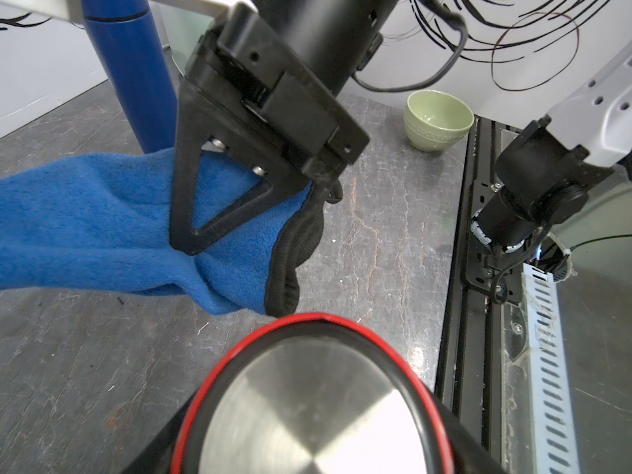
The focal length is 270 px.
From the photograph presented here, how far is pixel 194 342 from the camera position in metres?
0.28

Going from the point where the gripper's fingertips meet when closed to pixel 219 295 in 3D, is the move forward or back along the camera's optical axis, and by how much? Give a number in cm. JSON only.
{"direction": "forward", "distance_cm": 4.3}

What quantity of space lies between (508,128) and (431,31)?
0.25 m

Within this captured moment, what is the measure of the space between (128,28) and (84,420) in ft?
1.13

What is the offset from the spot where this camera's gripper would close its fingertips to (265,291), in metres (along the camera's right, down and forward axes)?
(-0.023, -0.026, 0.037)

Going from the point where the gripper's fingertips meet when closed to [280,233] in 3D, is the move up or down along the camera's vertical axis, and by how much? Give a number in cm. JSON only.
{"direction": "up", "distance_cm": 5.3}

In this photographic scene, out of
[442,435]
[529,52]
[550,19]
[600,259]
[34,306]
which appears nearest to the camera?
[442,435]

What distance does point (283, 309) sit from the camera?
137 mm

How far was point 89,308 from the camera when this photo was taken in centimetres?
28.5

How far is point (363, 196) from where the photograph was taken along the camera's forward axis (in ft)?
1.38

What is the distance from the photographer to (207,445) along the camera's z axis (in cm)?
6.3

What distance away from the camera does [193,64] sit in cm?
9.9

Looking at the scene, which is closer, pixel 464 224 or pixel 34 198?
pixel 34 198

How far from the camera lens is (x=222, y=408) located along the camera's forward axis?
0.07 m

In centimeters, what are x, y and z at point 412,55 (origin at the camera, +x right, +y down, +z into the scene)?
(19.9, -34.9, 55.2)

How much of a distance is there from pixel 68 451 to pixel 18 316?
0.487ft

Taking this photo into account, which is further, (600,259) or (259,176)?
(600,259)

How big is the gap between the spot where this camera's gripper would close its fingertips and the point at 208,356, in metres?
0.22

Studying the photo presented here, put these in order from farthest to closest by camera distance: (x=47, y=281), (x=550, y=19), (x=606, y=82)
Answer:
(x=550, y=19) → (x=606, y=82) → (x=47, y=281)

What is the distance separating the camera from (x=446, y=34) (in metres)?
0.51

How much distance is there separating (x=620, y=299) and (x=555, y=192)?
211 millimetres

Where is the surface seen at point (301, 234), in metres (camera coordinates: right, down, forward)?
(-0.008, -0.001, 0.141)

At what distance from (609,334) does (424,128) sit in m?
0.35

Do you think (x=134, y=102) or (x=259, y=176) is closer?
(x=259, y=176)

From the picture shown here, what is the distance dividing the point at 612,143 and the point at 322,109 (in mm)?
309

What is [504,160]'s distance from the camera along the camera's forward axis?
315mm

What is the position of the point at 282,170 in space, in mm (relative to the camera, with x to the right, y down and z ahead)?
(-17, -30, 129)
